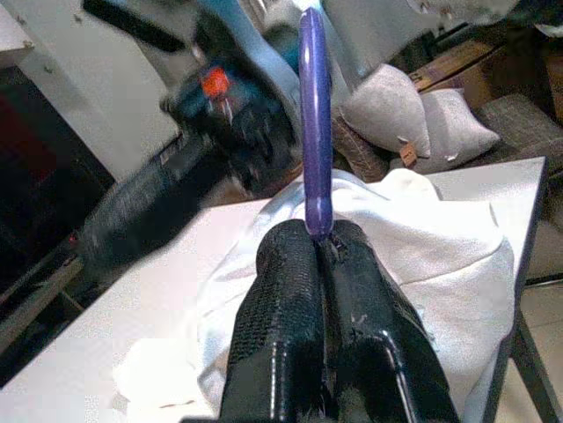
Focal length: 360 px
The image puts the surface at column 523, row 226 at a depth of 305 millimetres.
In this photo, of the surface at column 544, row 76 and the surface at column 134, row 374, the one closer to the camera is the surface at column 134, row 374.
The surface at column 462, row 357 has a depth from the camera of 175 millimetres.
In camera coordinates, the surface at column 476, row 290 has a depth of 165 millimetres.
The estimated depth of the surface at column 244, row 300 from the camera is 70 millimetres.
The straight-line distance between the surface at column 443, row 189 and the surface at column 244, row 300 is 385 millimetres.
